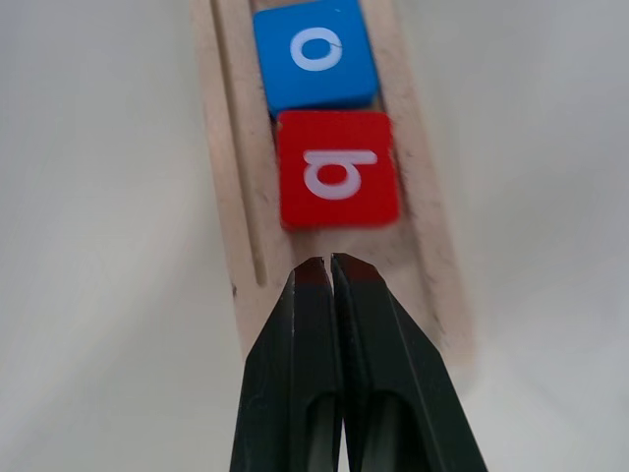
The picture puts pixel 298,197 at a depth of 0.104 m.
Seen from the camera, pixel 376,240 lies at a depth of 0.111 m.
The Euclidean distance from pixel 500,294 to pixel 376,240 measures 0.038 m.
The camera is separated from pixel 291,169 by 0.105 m.
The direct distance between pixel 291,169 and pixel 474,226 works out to 0.056 m.
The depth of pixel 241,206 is 0.109 m.
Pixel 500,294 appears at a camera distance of 0.110 m.
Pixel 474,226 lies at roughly 0.113 m from the camera.
